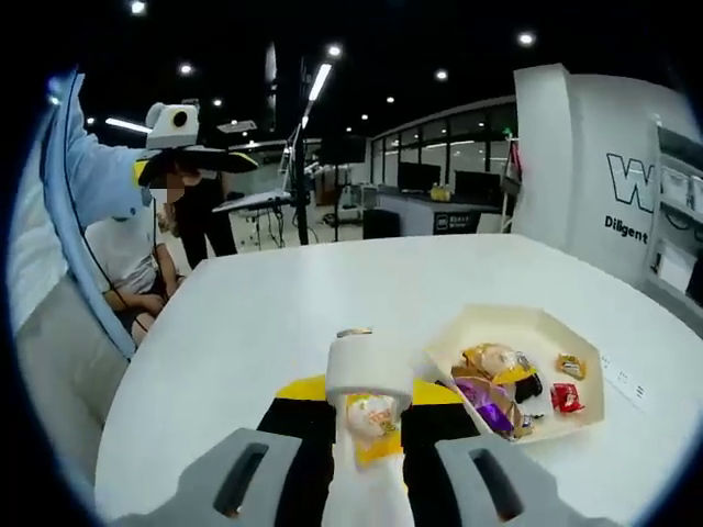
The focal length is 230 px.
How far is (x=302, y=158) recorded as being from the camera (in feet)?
2.636

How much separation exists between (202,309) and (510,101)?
395.5cm

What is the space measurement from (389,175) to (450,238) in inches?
210.19

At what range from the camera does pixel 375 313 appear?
31.9cm

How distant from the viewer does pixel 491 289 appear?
0.385m

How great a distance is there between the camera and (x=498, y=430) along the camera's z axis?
0.112 metres

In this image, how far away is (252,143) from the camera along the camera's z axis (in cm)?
467.5

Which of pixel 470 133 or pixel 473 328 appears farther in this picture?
pixel 470 133

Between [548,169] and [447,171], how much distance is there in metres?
2.496

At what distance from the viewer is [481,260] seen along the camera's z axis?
53.0cm

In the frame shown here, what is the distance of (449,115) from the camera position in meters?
3.448

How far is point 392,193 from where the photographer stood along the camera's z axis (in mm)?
2817

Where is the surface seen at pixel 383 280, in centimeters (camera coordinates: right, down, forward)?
(3.6, 1.2, 42.0)

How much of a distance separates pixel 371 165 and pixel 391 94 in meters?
2.182

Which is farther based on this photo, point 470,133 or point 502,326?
point 470,133

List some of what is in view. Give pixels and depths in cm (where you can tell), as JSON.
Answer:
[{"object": "yellow-orange snack packet", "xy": [372, 417]}, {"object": "beige hexagonal container", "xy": [538, 328], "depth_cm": 24.4}, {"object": "table", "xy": [276, 307], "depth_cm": 32.5}]

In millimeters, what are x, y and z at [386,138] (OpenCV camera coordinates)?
(575, -3536, 5340)
